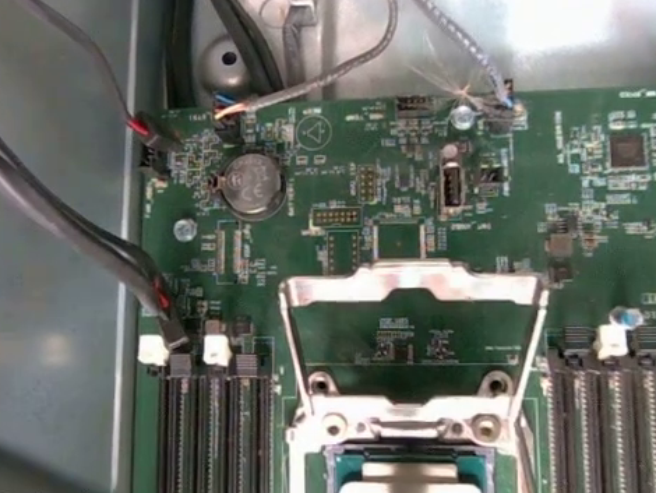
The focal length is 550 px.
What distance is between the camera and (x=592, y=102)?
0.182 metres

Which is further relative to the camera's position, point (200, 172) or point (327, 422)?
point (200, 172)

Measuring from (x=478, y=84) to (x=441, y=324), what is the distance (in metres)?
0.090

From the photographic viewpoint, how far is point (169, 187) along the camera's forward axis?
0.639 feet

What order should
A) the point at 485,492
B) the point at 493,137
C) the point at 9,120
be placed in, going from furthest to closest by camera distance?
the point at 493,137
the point at 485,492
the point at 9,120

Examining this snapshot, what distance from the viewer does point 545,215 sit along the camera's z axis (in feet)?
0.582

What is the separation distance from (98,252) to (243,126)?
3.24 inches

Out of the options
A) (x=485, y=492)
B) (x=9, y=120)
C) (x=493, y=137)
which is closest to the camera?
(x=9, y=120)

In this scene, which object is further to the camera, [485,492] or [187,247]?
[187,247]

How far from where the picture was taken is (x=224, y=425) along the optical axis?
0.575 feet

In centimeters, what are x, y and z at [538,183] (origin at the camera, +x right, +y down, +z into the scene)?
(6.8, -2.0, 17.9)

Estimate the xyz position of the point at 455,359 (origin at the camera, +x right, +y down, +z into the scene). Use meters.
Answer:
(0.041, 0.036, 0.173)

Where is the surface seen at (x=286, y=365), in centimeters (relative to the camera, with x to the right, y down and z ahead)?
(-1.3, 3.9, 18.0)

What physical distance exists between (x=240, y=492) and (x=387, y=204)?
104mm

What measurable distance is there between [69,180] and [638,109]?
0.584 ft

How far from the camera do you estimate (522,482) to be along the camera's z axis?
164mm

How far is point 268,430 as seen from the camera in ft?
0.571

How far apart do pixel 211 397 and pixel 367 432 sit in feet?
0.170

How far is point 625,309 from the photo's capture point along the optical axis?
0.540 ft

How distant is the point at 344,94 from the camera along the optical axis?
207mm

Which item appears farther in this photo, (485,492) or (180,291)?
(180,291)

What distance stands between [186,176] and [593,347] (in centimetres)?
14.3

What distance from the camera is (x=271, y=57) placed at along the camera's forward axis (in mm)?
214
